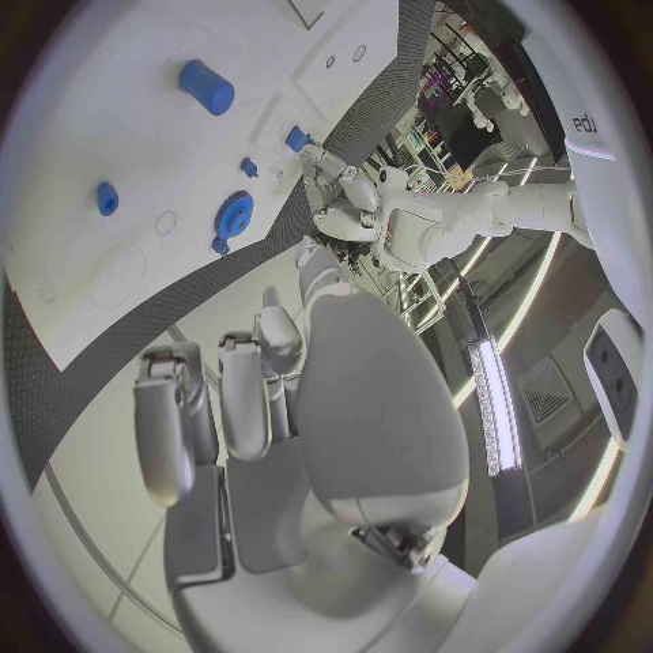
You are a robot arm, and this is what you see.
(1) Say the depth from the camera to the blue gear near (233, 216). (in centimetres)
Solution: 21.0 cm
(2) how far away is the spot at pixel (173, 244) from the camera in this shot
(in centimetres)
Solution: 16.2 cm
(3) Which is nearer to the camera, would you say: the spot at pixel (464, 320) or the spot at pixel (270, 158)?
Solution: the spot at pixel (270, 158)
